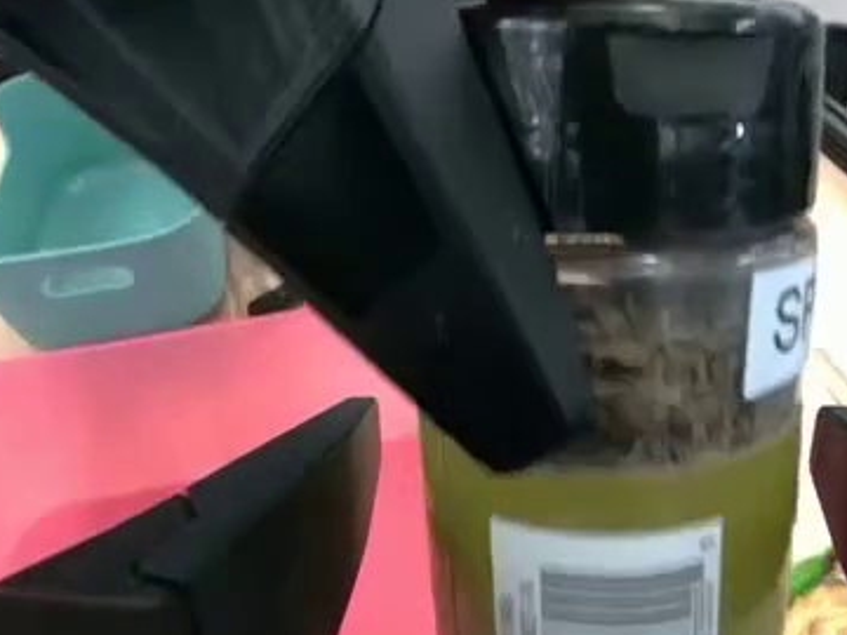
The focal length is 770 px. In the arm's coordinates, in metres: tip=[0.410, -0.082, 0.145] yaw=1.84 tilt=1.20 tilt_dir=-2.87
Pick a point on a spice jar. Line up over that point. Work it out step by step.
Spice jar: pixel (615, 549)
Going straight down, the gripper lands at: (603, 436)
Offset right in the image: about -0.003 m
Offset up in the image: about -0.031 m
Image right, in the arm's axes = (cos(yaw), sin(yaw)) = (cos(1.84), sin(1.84)) = (-0.266, 0.964)
Image up, in the arm's axes = (-sin(yaw), cos(yaw)) = (-0.964, -0.266)
Move = offset right * image right + offset up * image up = -0.003 * (-0.266, 0.964) + (-0.031) * (-0.964, -0.266) = (0.031, 0.005) m
New position = tip + move = (0.410, -0.082) + (0.031, 0.005) = (0.441, -0.077) m
Distance to move = sqrt(0.031^2 + 0.005^2) = 0.031 m
Lined up already (within 0.02 m)? 0.031 >= 0.02, so no
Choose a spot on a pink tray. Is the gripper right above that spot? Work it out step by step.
Pink tray: pixel (24, 450)
Going straight down, the gripper lands at: (603, 436)
Offset right in the image: about -0.180 m
Offset up in the image: about 0.089 m
Image right, in the arm's axes = (cos(yaw), sin(yaw)) = (cos(1.84), sin(1.84)) = (-0.266, 0.964)
Image up, in the arm's axes = (-sin(yaw), cos(yaw)) = (-0.964, -0.266)
Move = offset right * image right + offset up * image up = -0.180 * (-0.266, 0.964) + 0.089 * (-0.964, -0.266) = (-0.038, -0.197) m
New position = tip + move = (0.410, -0.082) + (-0.038, -0.197) = (0.372, -0.279) m
Distance to move = sqrt((-0.038)^2 + (-0.197)^2) = 0.201 m
Lined up (within 0.02 m)? 0.201 >= 0.02, so no
